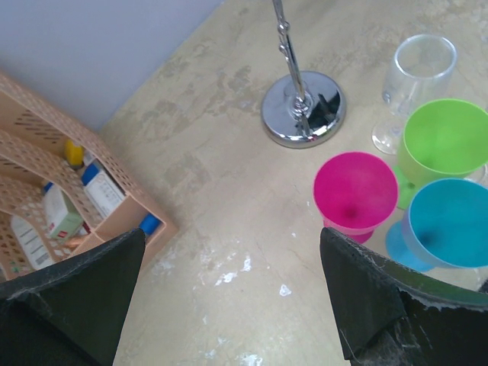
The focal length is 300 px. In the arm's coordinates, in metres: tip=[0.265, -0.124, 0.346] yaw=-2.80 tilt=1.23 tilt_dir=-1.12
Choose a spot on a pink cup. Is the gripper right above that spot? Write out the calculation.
Pink cup: pixel (354, 187)
Going straight down, the gripper lands at: (304, 281)
Gap right in the image ≈ 0.080 m
Gap up in the image ≈ 0.103 m
Image right, in the arm's axes = (cos(yaw), sin(yaw)) = (cos(-2.80), sin(-2.80)) = (-0.942, -0.335)
Image up, in the arm's axes = (-sin(yaw), cos(yaw)) = (0.335, -0.942)
Move = gap right · image right + gap up · image up = 0.080 · (-0.942, -0.335) + 0.103 · (0.335, -0.942) = (-0.041, -0.124) m
New position = tip + move = (0.265, -0.124) + (-0.041, -0.124) = (0.224, -0.248) m
Length of the move = √((-0.041)² + (-0.124)²) = 0.131 m
Lined up (within 0.02 m)? 0.131 ≥ 0.02, so no
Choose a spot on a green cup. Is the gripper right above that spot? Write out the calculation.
Green cup: pixel (442, 140)
Going straight down, the gripper lands at: (304, 281)
Gap right in the image ≈ 0.185 m
Gap up in the image ≈ 0.148 m
Image right, in the arm's axes = (cos(yaw), sin(yaw)) = (cos(-2.80), sin(-2.80)) = (-0.942, -0.335)
Image up, in the arm's axes = (-sin(yaw), cos(yaw)) = (0.335, -0.942)
Move = gap right · image right + gap up · image up = 0.185 · (-0.942, -0.335) + 0.148 · (0.335, -0.942) = (-0.125, -0.201) m
New position = tip + move = (0.265, -0.124) + (-0.125, -0.201) = (0.140, -0.325) m
Length of the move = √((-0.125)² + (-0.201)²) = 0.237 m
Lined up (within 0.02 m)? 0.237 ≥ 0.02, so no
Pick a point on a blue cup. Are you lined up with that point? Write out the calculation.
Blue cup: pixel (446, 224)
Going straight down, the gripper lands at: (304, 281)
Gap right in the image ≈ 0.176 m
Gap up in the image ≈ 0.052 m
Image right, in the arm's axes = (cos(yaw), sin(yaw)) = (cos(-2.80), sin(-2.80)) = (-0.942, -0.335)
Image up, in the arm's axes = (-sin(yaw), cos(yaw)) = (0.335, -0.942)
Move = gap right · image right + gap up · image up = 0.176 · (-0.942, -0.335) + 0.052 · (0.335, -0.942) = (-0.148, -0.108) m
New position = tip + move = (0.265, -0.124) + (-0.148, -0.108) = (0.117, -0.232) m
Length of the move = √((-0.148)² + (-0.108)²) = 0.183 m
Lined up (within 0.02 m)? 0.183 ≥ 0.02, so no
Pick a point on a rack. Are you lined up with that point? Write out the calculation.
Rack: pixel (303, 114)
Going straight down, the gripper lands at: (304, 281)
Gap right in the image ≈ 0.020 m
Gap up in the image ≈ 0.268 m
Image right, in the arm's axes = (cos(yaw), sin(yaw)) = (cos(-2.80), sin(-2.80)) = (-0.942, -0.335)
Image up, in the arm's axes = (-sin(yaw), cos(yaw)) = (0.335, -0.942)
Move = gap right · image right + gap up · image up = 0.020 · (-0.942, -0.335) + 0.268 · (0.335, -0.942) = (0.071, -0.259) m
New position = tip + move = (0.265, -0.124) + (0.071, -0.259) = (0.336, -0.383) m
Length of the move = √(0.071² + (-0.259)²) = 0.269 m
Lined up (within 0.02 m)? 0.269 ≥ 0.02, so no
